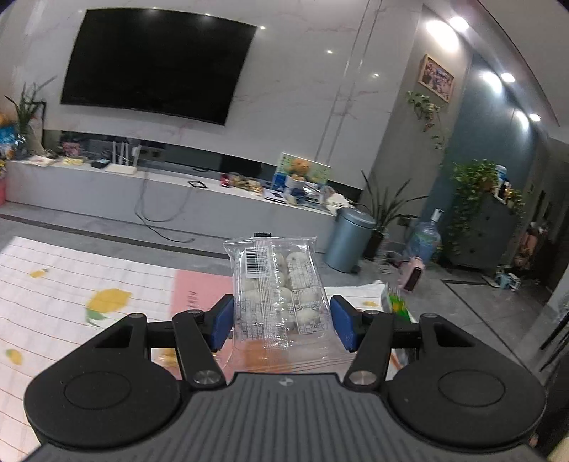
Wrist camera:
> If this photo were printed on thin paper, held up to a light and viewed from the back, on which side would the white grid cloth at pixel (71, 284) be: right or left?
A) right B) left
A) right
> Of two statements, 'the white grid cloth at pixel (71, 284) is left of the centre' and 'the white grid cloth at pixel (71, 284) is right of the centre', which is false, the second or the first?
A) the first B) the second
B) the second
